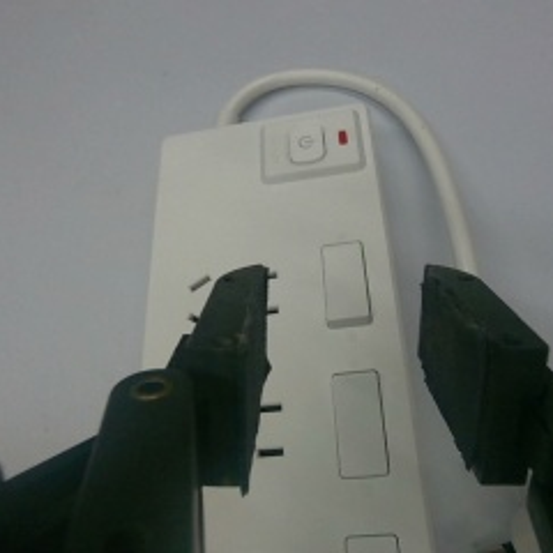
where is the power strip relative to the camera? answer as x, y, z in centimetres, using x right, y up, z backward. (-1.1, 2.7, -18.4)
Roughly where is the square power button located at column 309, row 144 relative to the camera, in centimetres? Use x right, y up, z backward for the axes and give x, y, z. (0.3, 5.0, -19.0)
